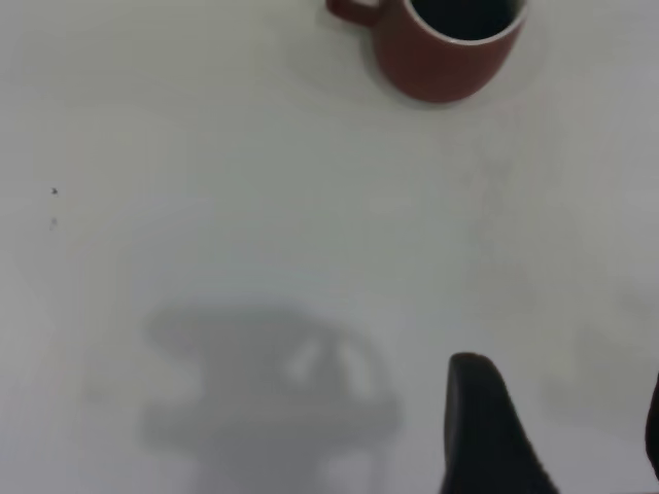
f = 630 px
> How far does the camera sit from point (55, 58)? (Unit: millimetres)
442 millimetres.
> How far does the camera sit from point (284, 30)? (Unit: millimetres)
456 millimetres.
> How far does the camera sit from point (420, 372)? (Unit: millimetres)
427 millimetres.
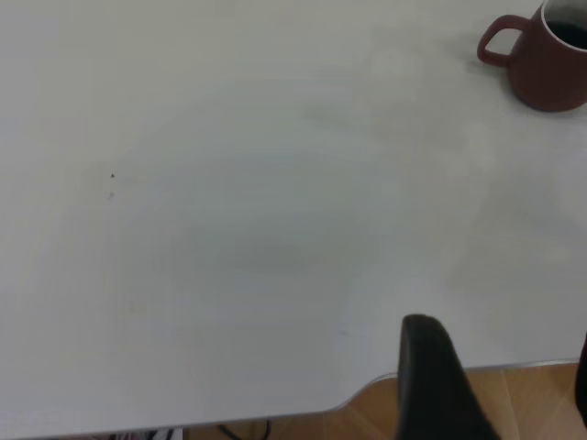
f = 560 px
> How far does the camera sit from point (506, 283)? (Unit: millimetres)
498 millimetres.
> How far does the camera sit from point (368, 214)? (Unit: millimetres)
528 millimetres.
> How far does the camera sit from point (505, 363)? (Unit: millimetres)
468 millimetres.
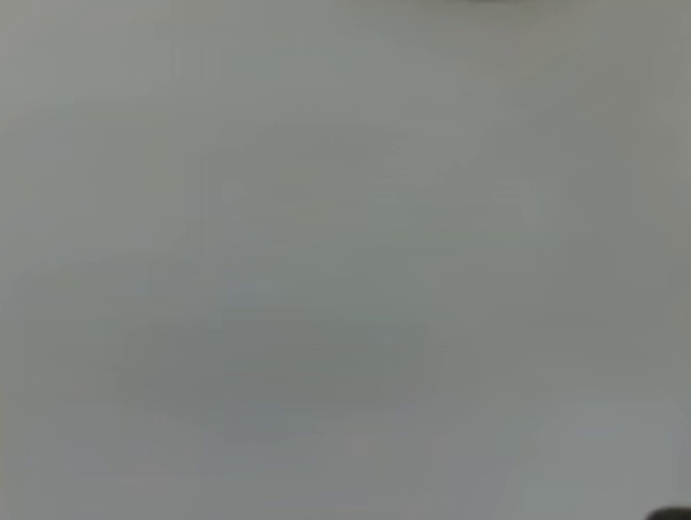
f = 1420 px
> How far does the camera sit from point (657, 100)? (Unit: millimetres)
559 millimetres.
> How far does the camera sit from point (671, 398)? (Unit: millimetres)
503 millimetres.
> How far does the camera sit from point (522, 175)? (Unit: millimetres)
544 millimetres.
